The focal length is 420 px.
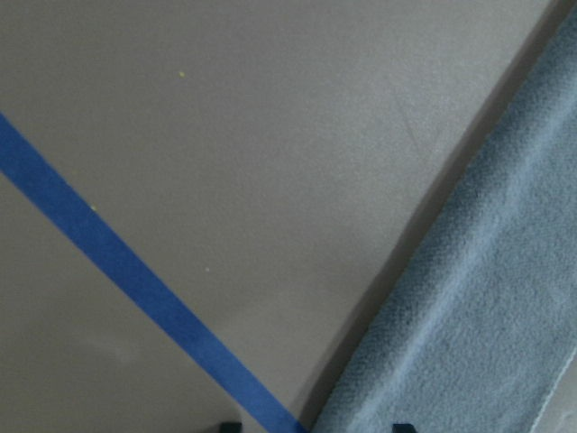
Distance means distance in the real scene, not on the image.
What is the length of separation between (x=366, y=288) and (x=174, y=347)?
7.5cm

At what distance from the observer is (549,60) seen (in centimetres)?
18.8

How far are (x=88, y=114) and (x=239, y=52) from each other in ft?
0.163

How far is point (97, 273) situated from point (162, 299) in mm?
22

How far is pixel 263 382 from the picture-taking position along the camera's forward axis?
154 millimetres

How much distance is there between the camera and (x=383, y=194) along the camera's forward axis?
163mm

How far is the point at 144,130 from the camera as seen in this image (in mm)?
126

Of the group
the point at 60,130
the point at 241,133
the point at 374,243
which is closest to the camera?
the point at 60,130

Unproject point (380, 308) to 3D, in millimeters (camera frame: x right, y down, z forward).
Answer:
(38, 37, 170)

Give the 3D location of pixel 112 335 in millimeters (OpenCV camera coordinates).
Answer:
(-55, 37, 131)

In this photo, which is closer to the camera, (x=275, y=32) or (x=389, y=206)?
(x=275, y=32)

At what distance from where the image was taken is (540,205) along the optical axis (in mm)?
196

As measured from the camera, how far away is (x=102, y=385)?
132 millimetres

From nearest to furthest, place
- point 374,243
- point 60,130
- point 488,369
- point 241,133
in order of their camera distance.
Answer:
point 60,130
point 241,133
point 374,243
point 488,369

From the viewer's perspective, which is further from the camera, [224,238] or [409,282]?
[409,282]

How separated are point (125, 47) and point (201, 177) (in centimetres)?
4.3

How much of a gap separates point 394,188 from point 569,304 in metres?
0.123

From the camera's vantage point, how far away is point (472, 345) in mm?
188

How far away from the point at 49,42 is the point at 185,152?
46 millimetres

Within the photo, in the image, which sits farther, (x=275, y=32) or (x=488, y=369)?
(x=488, y=369)

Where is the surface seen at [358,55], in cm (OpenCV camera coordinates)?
(2.5, -5.9, 15.1)

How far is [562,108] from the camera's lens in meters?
0.192

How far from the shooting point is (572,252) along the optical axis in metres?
0.207
